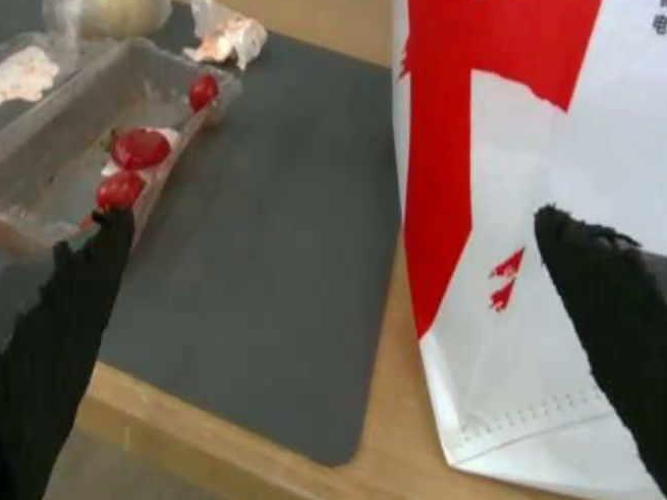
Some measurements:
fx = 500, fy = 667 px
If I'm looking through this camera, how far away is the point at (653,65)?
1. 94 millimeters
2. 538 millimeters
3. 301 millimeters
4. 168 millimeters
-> 4
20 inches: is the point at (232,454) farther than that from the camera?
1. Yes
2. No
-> 2
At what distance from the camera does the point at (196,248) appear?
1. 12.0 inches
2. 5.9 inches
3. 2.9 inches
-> 1
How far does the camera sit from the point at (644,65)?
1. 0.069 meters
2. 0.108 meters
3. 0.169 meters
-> 3
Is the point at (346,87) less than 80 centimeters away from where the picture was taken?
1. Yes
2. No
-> 1
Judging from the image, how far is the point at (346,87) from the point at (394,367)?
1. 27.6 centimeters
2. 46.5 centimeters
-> 1
